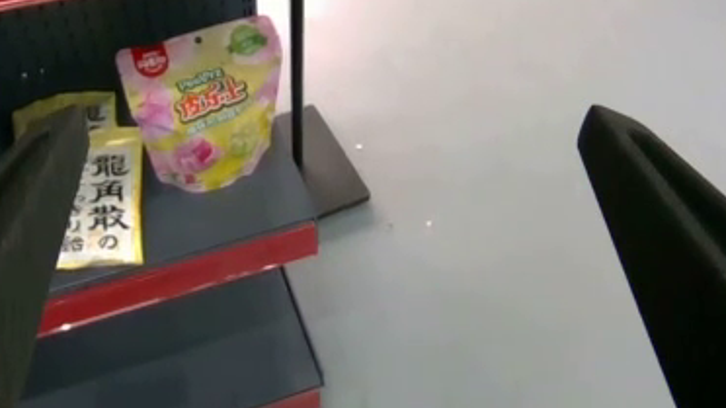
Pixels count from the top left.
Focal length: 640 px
> how far apart pixel (104, 79) and pixel (98, 371)
Give it in feet. Tell me briefly.
The distance from pixel (104, 79) to pixel (98, 371) is 1.7 ft.
> Measure the straight-line distance from pixel (426, 334) to pixel (408, 51). Give it in feet. Tell me briefly.
Measured point to point, pixel (426, 334) and pixel (408, 51) are 2.7 ft apart.
> Compare pixel (440, 30) with pixel (426, 334): which one is closer to the camera? Tell me briefly.
Between pixel (426, 334) and pixel (440, 30), the nearer to the camera turns out to be pixel (426, 334).
> If I'm looking through this camera, how far away is pixel (539, 328)? Give it in feet. Tell me briefly.
Seen from the camera, pixel (539, 328) lies at a depth of 4.5 ft.
> Pixel (98, 371) — depth? Give it in feet. Tell me briefly.
Relative to the camera, pixel (98, 371) sits at a depth of 3.5 ft.
> How far off is pixel (408, 51) from whoever took this picture? Give it in feet. Tell me briefly.
From where the picture was taken, pixel (408, 51) is about 5.9 ft away.
> If you measured straight from pixel (440, 30) to pixel (408, 40) with a ruler, what would you get? Give it in feet. Tell me briefly.
Measured in 3D, the distance from pixel (440, 30) to pixel (408, 40) is 0.3 ft.
> Which is at less depth: pixel (408, 40) or pixel (104, 79)? Tell me briefly.
Between pixel (408, 40) and pixel (104, 79), the one closer to the camera is pixel (104, 79).
